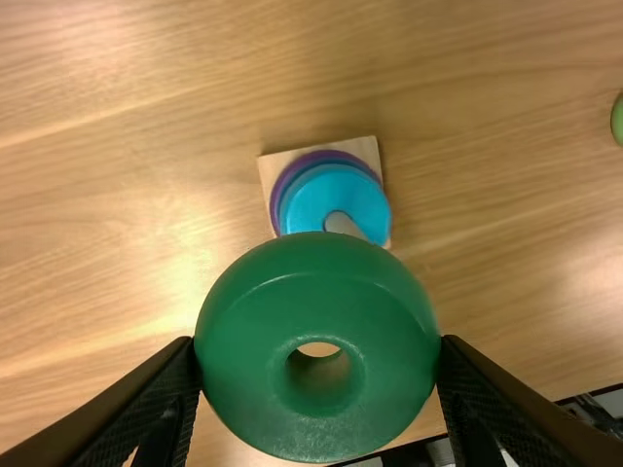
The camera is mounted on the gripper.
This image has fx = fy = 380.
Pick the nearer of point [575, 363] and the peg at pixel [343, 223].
the peg at pixel [343, 223]
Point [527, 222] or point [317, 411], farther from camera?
point [527, 222]
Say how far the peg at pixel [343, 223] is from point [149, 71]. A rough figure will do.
around 0.18 m
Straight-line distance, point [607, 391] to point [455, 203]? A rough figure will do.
around 0.26 m
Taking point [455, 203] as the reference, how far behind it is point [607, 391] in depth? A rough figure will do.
around 0.07 m
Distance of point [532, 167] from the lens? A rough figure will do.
around 0.29 m
